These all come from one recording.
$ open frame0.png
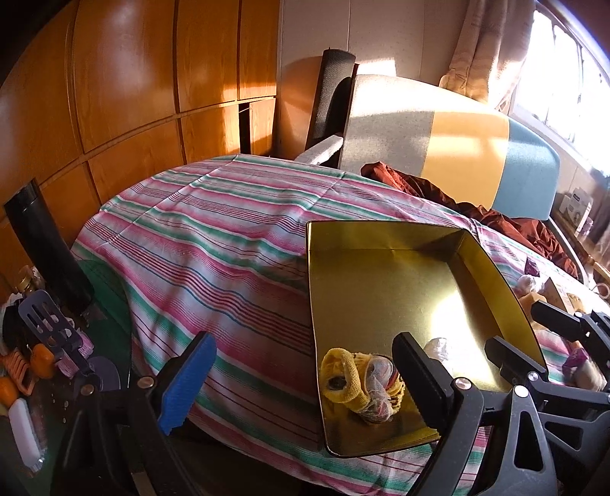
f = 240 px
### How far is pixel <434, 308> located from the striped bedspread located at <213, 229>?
367 millimetres

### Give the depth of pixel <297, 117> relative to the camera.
1174 millimetres

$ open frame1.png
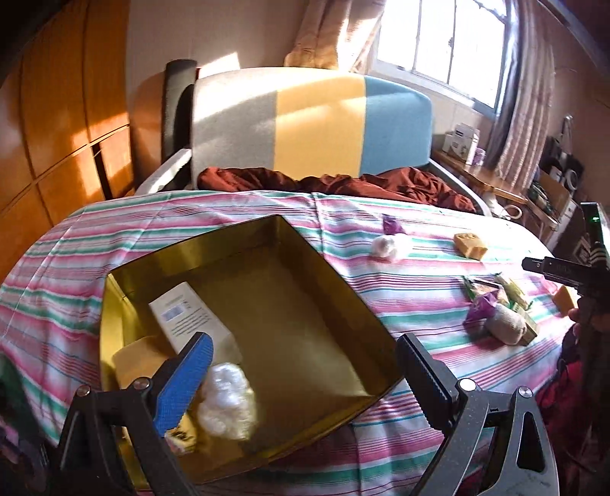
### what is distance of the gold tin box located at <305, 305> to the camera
292 millimetres

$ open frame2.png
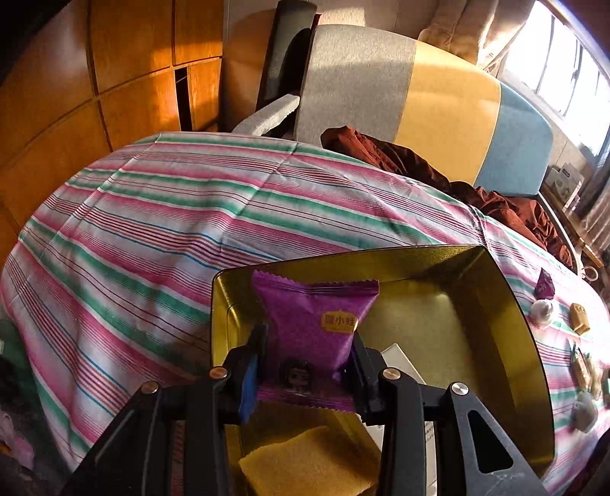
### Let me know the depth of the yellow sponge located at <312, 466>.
96 millimetres

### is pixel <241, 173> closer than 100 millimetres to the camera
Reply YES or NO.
NO

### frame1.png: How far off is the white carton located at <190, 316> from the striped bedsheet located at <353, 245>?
281 millimetres

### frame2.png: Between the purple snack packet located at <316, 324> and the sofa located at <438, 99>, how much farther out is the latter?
485 millimetres

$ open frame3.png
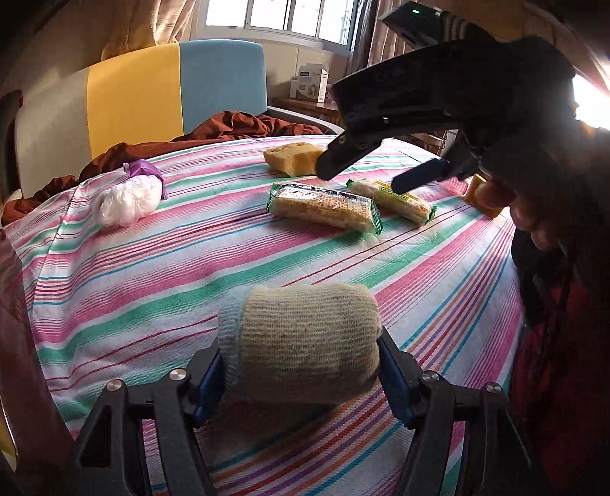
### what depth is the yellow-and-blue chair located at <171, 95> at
581 millimetres

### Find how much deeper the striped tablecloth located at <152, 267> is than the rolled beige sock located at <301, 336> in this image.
61 millimetres

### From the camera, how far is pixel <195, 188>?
241 millimetres

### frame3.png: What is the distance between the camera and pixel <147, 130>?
601 millimetres

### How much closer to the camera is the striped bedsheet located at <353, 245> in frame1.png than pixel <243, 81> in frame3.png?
320 millimetres

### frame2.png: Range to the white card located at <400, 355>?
134 millimetres

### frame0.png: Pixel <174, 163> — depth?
715 millimetres

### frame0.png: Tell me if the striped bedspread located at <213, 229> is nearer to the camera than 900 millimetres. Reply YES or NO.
YES

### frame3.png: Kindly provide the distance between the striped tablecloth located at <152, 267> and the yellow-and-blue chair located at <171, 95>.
847 millimetres

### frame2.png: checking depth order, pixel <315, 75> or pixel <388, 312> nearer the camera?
Pixel <388, 312>

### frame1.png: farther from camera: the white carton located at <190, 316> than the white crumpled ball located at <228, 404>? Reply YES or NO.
YES

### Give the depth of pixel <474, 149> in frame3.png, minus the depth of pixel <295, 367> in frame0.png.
-126 millimetres

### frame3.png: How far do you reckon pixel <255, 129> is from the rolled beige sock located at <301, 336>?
646 millimetres

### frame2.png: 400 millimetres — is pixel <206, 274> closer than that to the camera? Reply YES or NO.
YES

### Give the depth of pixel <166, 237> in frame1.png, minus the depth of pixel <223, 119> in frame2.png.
-662 millimetres

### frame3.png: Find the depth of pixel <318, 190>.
219 millimetres

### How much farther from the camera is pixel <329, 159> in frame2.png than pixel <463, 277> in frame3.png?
177 millimetres

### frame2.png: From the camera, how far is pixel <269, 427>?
143 millimetres

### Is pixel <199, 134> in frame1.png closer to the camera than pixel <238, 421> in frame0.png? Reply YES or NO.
NO

